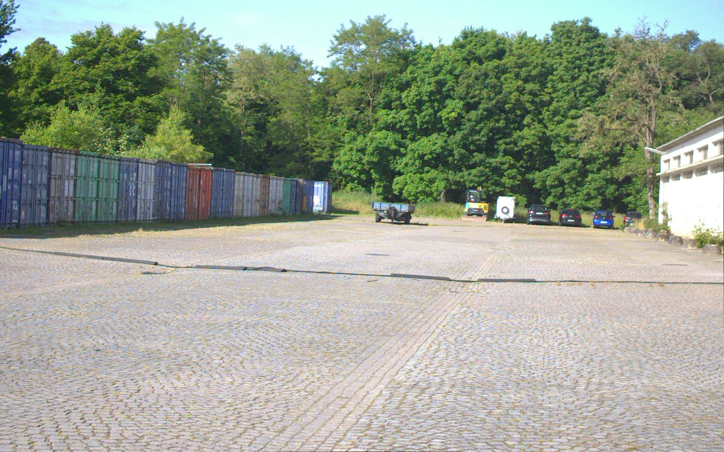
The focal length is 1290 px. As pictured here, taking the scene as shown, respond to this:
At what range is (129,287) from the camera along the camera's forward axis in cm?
1978

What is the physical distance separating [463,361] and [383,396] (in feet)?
8.52

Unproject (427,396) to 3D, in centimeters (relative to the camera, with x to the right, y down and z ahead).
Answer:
(54, 138, 1022)

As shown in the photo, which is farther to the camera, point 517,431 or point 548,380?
point 548,380

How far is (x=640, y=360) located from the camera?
1310 centimetres

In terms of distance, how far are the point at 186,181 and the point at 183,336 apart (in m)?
43.7

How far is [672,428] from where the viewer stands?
9026 millimetres

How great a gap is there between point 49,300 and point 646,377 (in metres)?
8.53

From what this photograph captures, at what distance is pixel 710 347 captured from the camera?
14.5 metres

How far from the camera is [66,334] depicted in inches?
504

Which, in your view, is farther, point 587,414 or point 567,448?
point 587,414

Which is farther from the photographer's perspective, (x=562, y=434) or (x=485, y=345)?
(x=485, y=345)

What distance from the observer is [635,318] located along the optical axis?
1827cm

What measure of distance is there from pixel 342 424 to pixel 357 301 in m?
10.4

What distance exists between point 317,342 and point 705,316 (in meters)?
7.51

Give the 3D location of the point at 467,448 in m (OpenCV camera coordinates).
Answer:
(0.67, 1.42, 8.10)

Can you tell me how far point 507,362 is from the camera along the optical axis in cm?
1273

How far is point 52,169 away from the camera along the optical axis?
1589 inches

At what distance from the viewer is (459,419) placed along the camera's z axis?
9.12 meters

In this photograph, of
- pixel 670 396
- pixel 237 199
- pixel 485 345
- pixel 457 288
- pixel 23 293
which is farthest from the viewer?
pixel 237 199

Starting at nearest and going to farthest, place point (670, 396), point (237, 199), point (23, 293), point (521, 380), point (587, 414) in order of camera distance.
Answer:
point (587, 414)
point (670, 396)
point (521, 380)
point (23, 293)
point (237, 199)

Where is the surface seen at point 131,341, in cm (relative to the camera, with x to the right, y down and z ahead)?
(-219, 115, 1235)

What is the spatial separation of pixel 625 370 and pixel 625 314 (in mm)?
6858
